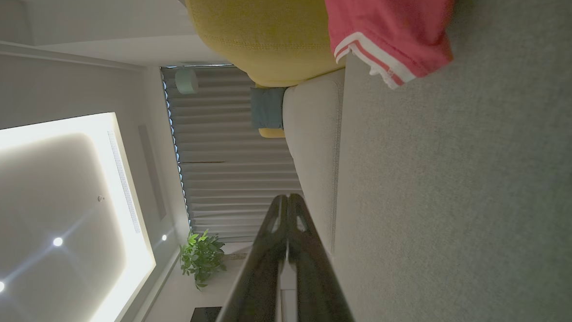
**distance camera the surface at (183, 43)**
6.6 feet

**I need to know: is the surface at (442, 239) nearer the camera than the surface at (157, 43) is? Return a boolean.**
true

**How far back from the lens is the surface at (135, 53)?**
7.7 feet

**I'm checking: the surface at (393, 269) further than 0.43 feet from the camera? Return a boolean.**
true

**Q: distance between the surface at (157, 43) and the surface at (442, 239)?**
7.8 feet

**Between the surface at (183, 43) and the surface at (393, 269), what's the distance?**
7.4 feet

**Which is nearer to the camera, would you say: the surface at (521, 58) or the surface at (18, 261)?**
the surface at (521, 58)

